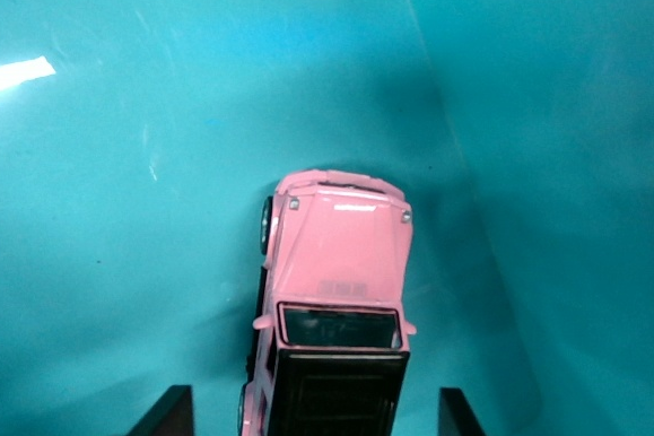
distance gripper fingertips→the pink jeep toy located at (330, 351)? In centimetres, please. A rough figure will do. It measures 4 cm.
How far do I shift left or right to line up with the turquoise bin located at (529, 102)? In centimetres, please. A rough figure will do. Just about 6 cm to the right.
